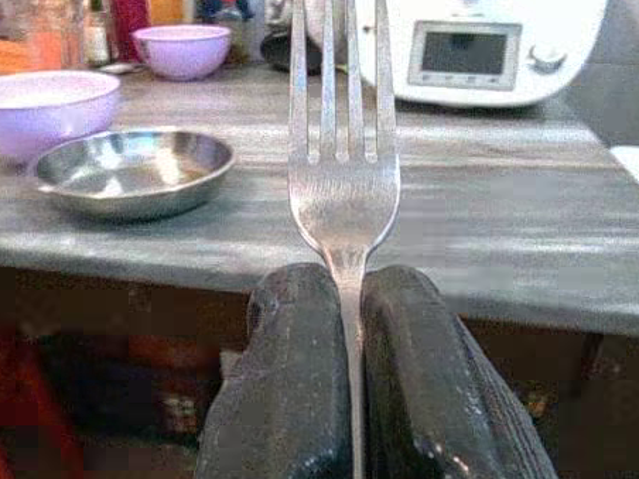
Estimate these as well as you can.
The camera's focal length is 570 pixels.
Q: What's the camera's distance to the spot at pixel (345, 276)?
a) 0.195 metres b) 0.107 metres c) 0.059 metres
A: b
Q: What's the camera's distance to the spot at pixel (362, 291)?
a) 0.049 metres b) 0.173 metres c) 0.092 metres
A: c
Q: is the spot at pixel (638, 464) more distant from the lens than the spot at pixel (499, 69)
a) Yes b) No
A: b
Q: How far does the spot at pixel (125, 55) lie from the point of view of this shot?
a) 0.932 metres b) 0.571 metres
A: a
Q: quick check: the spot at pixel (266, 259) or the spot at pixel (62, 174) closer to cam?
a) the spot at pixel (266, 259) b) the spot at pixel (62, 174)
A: a
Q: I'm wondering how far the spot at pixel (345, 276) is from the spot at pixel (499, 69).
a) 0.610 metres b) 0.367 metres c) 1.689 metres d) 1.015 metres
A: a
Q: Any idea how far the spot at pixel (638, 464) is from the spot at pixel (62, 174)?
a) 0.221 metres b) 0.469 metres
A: b
